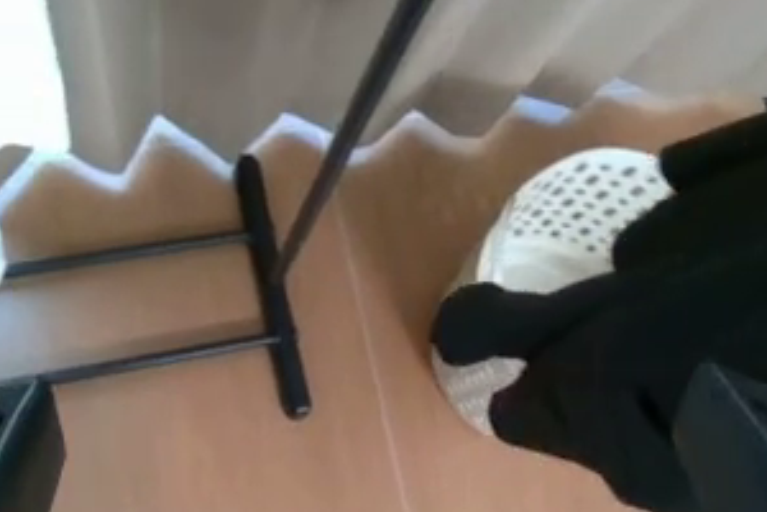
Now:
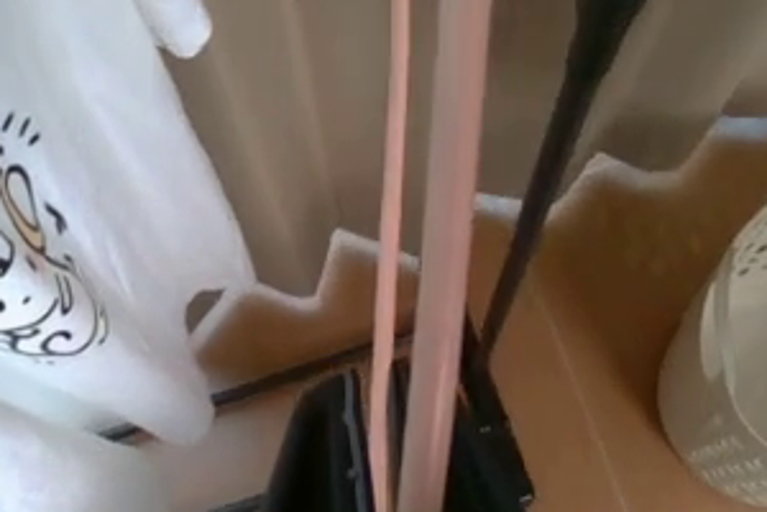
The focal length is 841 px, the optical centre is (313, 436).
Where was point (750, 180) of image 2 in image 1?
[534, 154]
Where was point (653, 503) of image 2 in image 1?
[412, 431]
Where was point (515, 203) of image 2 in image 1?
[331, 134]
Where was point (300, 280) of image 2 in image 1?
[114, 157]
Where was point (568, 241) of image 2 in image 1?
[376, 185]
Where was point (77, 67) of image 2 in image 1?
out of view
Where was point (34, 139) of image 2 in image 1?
out of view
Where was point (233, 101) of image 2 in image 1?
out of view
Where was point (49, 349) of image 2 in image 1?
out of view
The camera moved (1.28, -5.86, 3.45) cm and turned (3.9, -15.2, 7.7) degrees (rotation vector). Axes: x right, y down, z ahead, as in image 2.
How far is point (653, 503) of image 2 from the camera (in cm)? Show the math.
Same point in image 1: (412, 431)
Lens distortion: small
Without the rotation = (412, 431) rotated by (-3.9, 15.2, -7.7) degrees = (653, 460)
Parallax in y = 460 − 503 = -43 px
Pixels from centre = 460 − 436 = 24 px
Depth = (focal length × move down − pixels from centre × move ahead) ÷ parallax = (841 × (-5.86) − 24 × 3.45) ÷ (-43) = (-4928.26 − 82.8) ÷ (-43) = -5011.06 ÷ (-43) = 116.5 cm
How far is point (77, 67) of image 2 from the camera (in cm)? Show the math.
Same point in image 1: out of view, so can't triangulate
Estimated depth ≈ 52.0 cm
